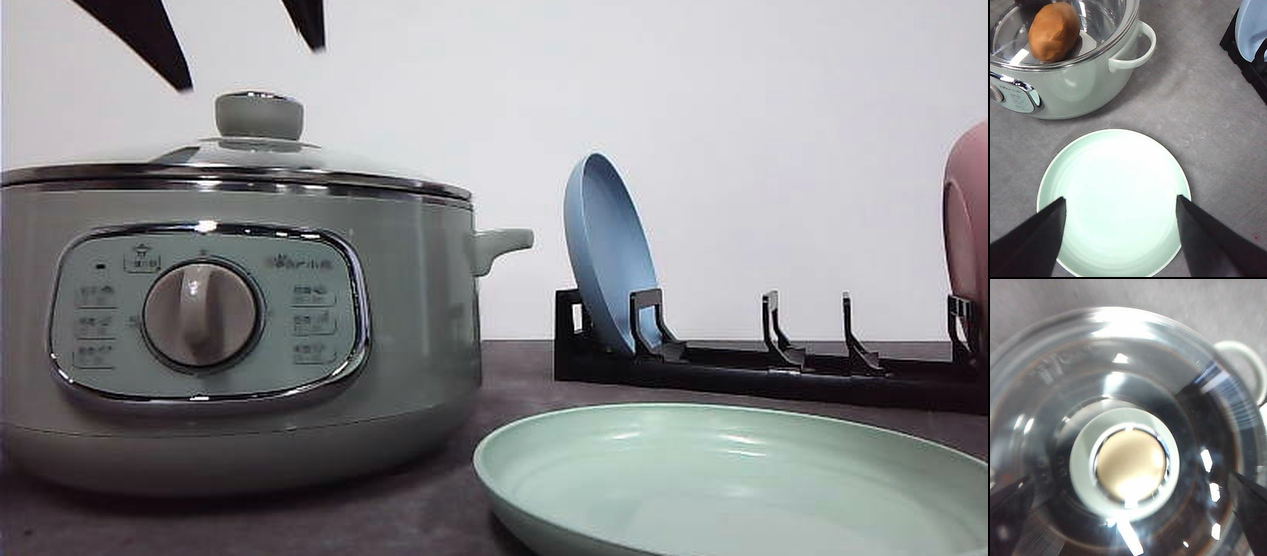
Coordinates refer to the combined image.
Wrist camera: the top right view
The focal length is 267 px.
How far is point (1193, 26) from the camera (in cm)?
49.7
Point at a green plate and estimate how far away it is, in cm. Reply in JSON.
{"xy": [1113, 177], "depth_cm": 38.4}
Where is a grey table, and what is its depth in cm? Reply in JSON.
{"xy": [1211, 136], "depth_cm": 41.7}
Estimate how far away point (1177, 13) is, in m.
0.508
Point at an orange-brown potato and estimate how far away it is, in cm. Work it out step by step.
Pixel: (1054, 30)
Endpoints: (1028, 32), (1079, 32)
Size in pixels = 1079 − 1028 = 51 px
True size ≈ 7.3 cm
Distance from the camera = focal length × true size ÷ size in pixels = 267 × 7.3 ÷ 51 = 38.2 cm
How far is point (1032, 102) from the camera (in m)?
0.336
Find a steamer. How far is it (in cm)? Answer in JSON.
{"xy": [1063, 77], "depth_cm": 30.8}
